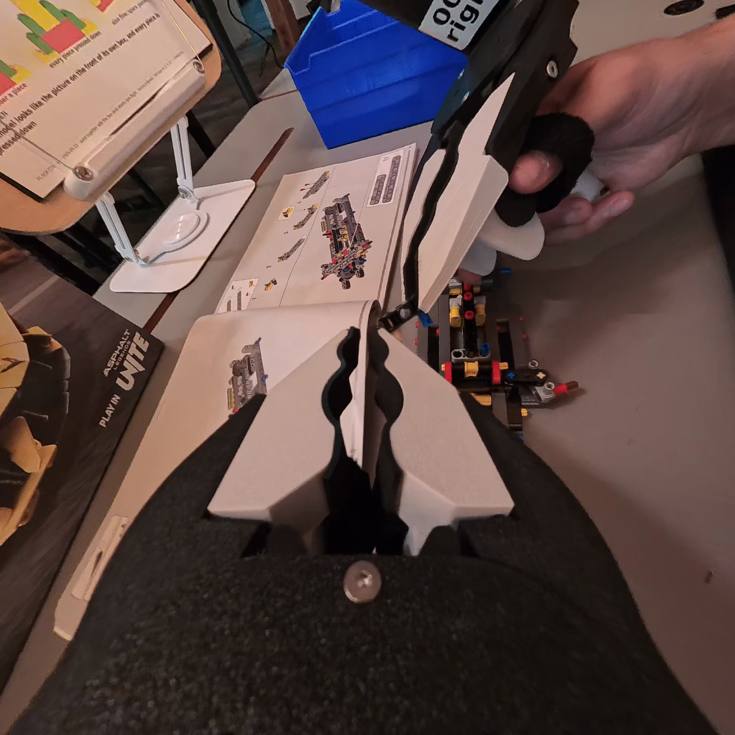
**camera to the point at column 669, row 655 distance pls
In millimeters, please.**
Close to 129 mm.

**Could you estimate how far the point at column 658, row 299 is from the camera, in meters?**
It's roughly 0.203 m from the lens.

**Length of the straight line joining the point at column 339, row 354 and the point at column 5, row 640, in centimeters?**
That's roughly 31.1 cm.

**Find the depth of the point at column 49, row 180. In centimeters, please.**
Somewhere near 26.1 cm.

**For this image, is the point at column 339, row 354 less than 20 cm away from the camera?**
Yes

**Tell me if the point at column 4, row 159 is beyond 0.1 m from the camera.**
Yes

